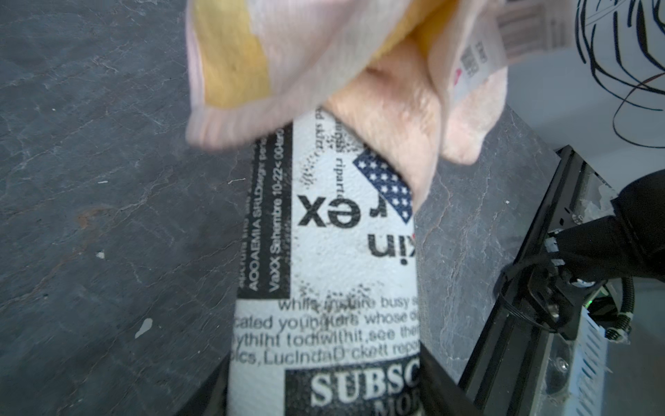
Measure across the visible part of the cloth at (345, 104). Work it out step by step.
True size: about 13.3 cm
Edges: (191, 104), (503, 104)
Size in pixels = 503 - 191 = 312 px
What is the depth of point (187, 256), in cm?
17.0
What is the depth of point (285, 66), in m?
0.080
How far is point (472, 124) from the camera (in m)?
0.104
